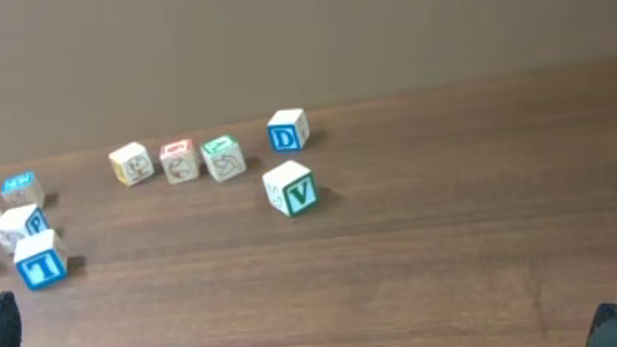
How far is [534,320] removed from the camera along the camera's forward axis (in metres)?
0.313

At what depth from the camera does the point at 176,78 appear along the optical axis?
0.634 meters

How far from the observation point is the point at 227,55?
0.614 m

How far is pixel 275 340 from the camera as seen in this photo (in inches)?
13.71

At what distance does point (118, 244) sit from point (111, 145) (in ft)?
0.735

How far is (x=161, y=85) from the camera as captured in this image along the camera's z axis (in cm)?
64.0

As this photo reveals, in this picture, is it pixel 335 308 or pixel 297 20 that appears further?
pixel 297 20

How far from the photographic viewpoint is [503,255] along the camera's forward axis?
0.356 metres

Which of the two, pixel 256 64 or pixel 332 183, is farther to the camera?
pixel 256 64

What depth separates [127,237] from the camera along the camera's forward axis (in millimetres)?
481

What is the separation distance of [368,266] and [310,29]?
29.7 cm

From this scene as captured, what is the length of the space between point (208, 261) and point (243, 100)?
255 millimetres

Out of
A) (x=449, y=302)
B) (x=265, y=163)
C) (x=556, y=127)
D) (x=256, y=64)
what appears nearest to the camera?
(x=449, y=302)

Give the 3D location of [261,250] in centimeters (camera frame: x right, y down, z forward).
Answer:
(-3.3, 5.3, 42.3)

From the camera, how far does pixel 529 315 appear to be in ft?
1.042

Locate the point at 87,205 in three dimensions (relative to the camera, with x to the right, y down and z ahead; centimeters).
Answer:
(-20.5, 2.9, 54.8)

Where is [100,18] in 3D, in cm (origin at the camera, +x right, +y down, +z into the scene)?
(-22.0, -16.4, 60.5)

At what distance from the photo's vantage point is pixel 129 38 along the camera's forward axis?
2.016ft

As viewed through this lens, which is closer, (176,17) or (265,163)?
(265,163)

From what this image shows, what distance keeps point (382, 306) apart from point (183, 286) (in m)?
0.142

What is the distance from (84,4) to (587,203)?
1.666 feet

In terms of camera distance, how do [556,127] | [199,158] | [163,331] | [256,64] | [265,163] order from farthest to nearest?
1. [256,64]
2. [199,158]
3. [265,163]
4. [556,127]
5. [163,331]

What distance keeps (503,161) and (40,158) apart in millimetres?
520
